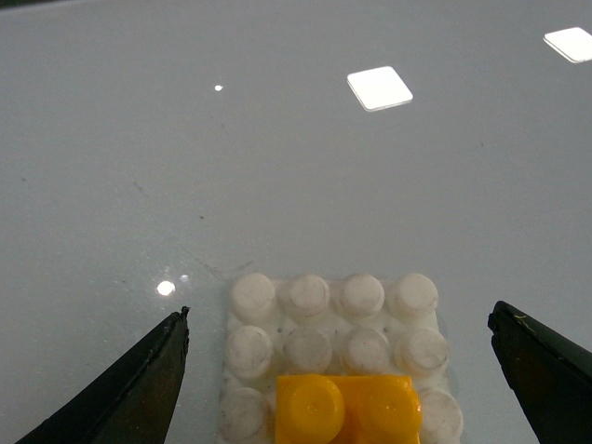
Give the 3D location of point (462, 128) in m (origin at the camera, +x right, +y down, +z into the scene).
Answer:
(0.149, -0.084, 0.333)

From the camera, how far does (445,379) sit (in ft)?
0.635

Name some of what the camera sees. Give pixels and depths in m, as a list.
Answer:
- yellow block [343,409]: 0.148 m

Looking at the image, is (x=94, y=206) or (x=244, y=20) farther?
(x=244, y=20)

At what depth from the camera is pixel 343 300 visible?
20.5cm

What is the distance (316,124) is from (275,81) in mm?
74

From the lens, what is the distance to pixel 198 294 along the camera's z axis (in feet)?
0.797

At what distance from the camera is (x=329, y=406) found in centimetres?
14.7

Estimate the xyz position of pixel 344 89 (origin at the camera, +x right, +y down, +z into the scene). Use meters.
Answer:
(0.048, -0.129, 0.365)

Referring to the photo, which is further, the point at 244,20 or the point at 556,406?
the point at 244,20

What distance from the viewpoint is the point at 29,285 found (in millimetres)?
246

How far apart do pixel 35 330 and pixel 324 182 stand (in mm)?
220

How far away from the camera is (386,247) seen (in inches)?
10.33

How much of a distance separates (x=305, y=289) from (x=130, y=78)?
300 mm

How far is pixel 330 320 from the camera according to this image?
203 millimetres

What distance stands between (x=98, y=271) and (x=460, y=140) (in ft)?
1.007

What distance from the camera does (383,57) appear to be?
1.305 ft

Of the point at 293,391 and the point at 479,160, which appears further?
the point at 479,160
